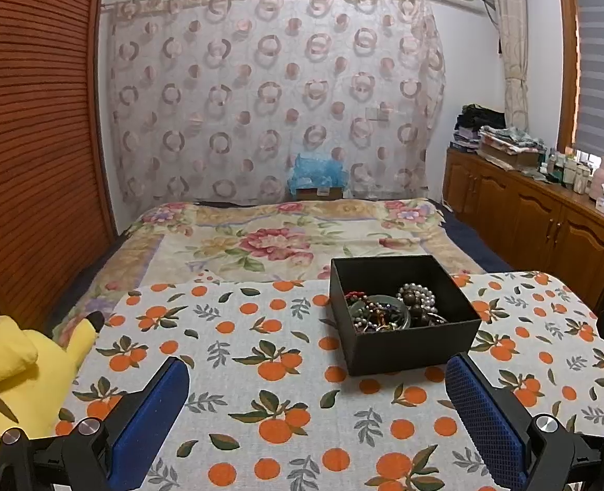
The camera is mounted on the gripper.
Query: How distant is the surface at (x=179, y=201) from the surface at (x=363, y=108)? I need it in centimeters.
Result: 142 centimetres
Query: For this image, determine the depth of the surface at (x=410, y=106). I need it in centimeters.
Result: 198 centimetres
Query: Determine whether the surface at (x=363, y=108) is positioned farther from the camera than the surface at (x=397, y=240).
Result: Yes
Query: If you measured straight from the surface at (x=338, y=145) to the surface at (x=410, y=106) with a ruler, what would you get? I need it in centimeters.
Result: 58 centimetres
